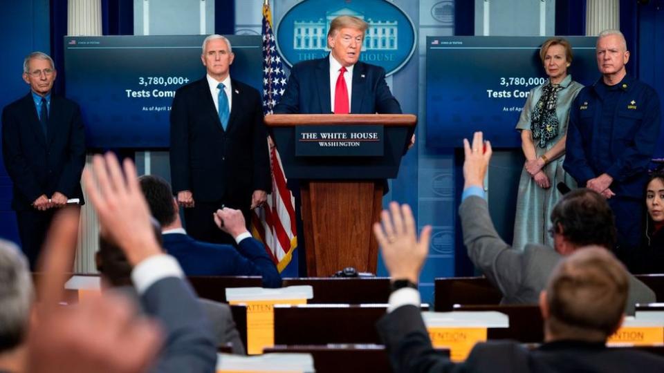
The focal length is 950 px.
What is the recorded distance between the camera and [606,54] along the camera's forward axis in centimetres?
589

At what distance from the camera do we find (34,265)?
6148 mm

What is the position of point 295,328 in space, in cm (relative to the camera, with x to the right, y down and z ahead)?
(-9, 36, 243)

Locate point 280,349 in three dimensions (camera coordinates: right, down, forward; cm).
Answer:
(-10, 33, 193)

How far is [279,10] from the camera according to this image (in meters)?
7.54

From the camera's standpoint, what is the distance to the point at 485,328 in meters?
2.18

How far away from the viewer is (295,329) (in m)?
2.43

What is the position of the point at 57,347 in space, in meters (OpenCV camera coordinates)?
(-0.24, 0.14, 0.82)

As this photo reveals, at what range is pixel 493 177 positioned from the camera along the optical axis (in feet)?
23.8

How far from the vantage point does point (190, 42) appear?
267 inches

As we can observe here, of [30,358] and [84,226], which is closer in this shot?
[30,358]

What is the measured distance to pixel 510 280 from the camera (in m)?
2.85

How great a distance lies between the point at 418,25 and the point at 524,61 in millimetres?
1063

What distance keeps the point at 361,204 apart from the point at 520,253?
68.4 inches

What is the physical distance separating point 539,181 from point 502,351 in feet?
15.9

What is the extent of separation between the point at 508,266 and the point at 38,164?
4.35 meters

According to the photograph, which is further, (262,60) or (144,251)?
(262,60)

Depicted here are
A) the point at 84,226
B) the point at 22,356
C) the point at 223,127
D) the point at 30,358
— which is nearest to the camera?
the point at 30,358

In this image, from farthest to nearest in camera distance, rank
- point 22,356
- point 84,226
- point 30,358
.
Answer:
point 84,226 > point 22,356 > point 30,358

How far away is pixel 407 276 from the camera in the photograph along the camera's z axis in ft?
6.30

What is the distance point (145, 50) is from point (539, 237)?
3.08 meters

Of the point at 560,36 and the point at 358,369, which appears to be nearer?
the point at 358,369

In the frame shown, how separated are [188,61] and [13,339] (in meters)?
5.74
